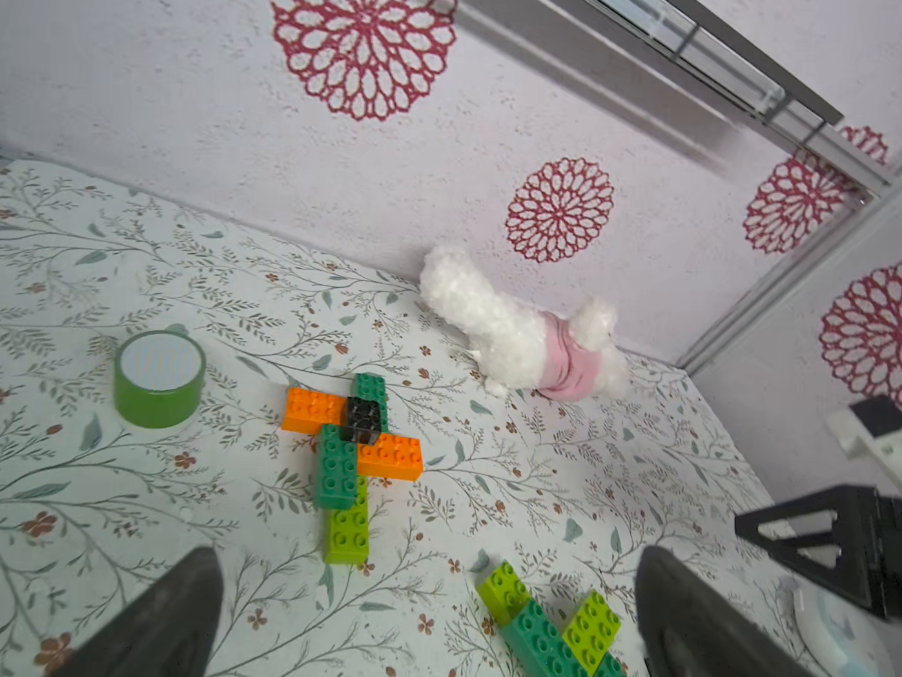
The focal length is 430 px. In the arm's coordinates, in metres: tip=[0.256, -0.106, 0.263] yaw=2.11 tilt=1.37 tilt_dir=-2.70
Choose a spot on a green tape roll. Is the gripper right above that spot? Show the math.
Green tape roll: at (160, 360)
Going straight down, the gripper lands: below the image
Offset right in the image ≈ -0.132 m
Offset up in the image ≈ 0.199 m
Image right, in the arm's axes = (cos(yaw), sin(yaw)) = (cos(2.11), sin(2.11)) = (-0.513, 0.858)
Image up, in the arm's axes = (-sin(yaw), cos(yaw)) = (-0.858, -0.513)
Move = offset right × image right + offset up × image up = -0.132 × (-0.513, 0.858) + 0.199 × (-0.858, -0.513) = (-0.103, -0.215) m
Goal = tip + move = (0.256, -0.106) + (-0.103, -0.215) = (0.153, -0.321) m
Length of the move = √((-0.103)² + (-0.215)²) = 0.238 m
Lined up (within 0.02 m)? 0.238 ≥ 0.02, so no
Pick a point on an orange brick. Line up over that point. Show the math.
Orange brick: at (393, 457)
Going straight down, the gripper lands: below the image
Offset right in the image ≈ 0.068 m
Offset up in the image ≈ 0.189 m
Image right, in the arm's axes = (cos(yaw), sin(yaw)) = (cos(2.11), sin(2.11)) = (-0.513, 0.858)
Image up, in the arm's axes = (-sin(yaw), cos(yaw)) = (-0.858, -0.513)
Move = offset right × image right + offset up × image up = 0.068 × (-0.513, 0.858) + 0.189 × (-0.858, -0.513) = (-0.197, -0.039) m
Goal = tip + move = (0.256, -0.106) + (-0.197, -0.039) = (0.059, -0.145) m
Length of the move = √((-0.197)² + (-0.039)²) = 0.201 m
Lined up before the move (within 0.02 m)? 0.201 ≥ 0.02, so no
